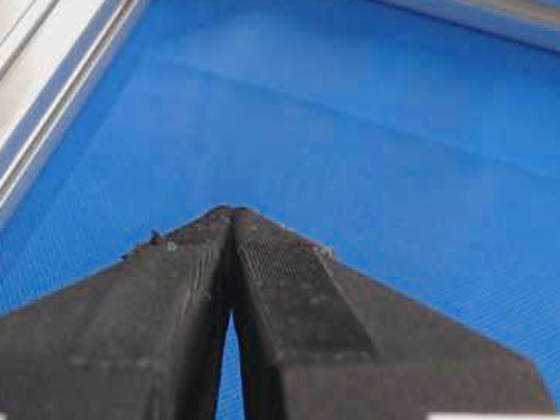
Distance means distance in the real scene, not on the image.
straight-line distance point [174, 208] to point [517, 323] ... 96 mm
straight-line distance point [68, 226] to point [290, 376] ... 198 mm
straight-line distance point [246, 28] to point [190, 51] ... 22 mm
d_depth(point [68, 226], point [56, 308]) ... 171 mm
